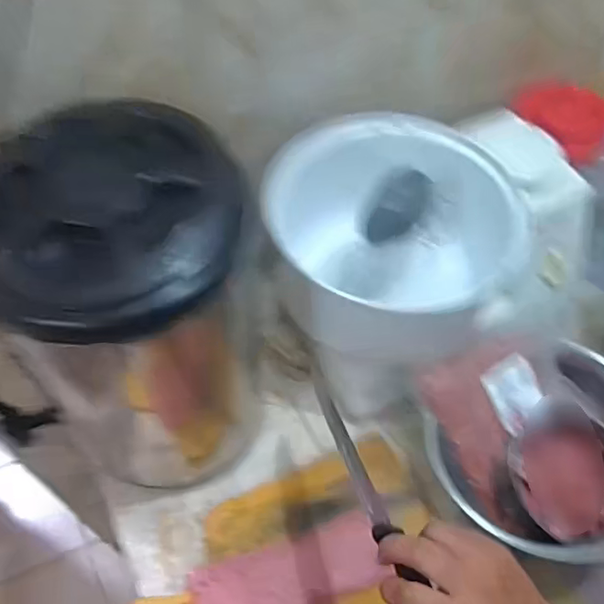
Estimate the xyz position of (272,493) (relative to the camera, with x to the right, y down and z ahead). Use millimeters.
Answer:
(-33, 217, 615)

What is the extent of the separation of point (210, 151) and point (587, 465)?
500mm

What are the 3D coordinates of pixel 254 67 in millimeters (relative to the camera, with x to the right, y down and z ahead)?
(-46, -218, 611)

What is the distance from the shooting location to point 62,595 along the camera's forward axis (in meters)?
1.317

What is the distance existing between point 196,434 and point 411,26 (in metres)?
0.479

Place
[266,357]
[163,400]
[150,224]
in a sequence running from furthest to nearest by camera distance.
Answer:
[266,357], [163,400], [150,224]

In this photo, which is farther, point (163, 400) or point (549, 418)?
point (549, 418)

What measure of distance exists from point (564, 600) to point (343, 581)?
1.013 m

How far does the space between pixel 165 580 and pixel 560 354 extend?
1.713ft

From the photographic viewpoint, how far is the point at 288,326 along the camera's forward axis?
709 mm

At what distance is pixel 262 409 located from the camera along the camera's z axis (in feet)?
2.277

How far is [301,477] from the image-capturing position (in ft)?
2.041

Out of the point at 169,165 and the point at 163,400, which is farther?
the point at 163,400

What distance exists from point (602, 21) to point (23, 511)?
156.1cm

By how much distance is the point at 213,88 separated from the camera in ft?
1.981

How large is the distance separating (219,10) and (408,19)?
0.662 ft

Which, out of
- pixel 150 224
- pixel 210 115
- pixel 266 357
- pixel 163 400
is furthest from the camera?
pixel 266 357

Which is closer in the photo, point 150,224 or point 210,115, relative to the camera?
point 150,224

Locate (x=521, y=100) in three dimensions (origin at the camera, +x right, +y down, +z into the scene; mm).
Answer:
(274, -239, 774)

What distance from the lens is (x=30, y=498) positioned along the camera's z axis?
1.465m

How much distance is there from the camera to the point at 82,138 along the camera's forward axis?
449 millimetres

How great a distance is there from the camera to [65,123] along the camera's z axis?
452 mm

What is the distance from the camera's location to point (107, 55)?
1.719 ft
